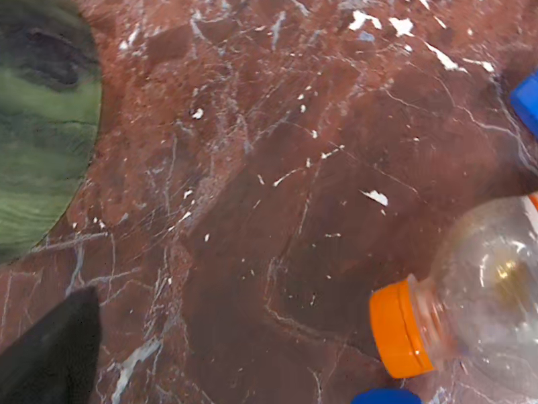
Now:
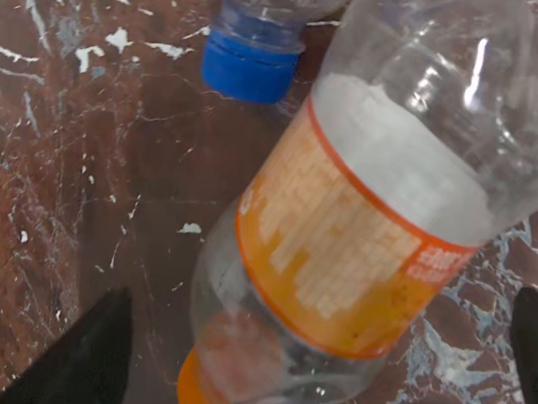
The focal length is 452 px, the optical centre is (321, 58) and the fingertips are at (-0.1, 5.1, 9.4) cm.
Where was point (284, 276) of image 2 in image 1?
out of view
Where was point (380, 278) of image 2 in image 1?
out of view
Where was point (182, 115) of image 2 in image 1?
[425, 111]
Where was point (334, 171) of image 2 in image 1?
out of view
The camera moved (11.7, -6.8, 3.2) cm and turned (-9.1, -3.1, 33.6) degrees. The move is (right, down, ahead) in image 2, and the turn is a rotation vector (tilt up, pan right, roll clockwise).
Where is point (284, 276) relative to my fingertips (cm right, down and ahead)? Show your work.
In image 1: out of view, so can't triangulate
Depth ≈ 10.6 cm
Right of the camera ≈ -0.9 cm
Down from the camera ≈ 4.8 cm
From the fingertips = (right, down, depth) - fingertips = (-0.9, 4.8, 10.6) - (-0.1, 5.1, 9.4) = (-0.8, -0.3, 1.2) cm
Between the fingers? maybe
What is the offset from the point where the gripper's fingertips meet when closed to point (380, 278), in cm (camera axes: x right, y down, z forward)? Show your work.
In image 1: out of view, so can't triangulate
Depth ≈ 10.0 cm
Right of the camera ≈ 1.3 cm
Down from the camera ≈ 4.5 cm
From the fingertips = (right, down, depth) - fingertips = (1.3, 4.5, 10.0) - (-0.1, 5.1, 9.4) = (1.4, -0.6, 0.6) cm
Between the fingers? maybe
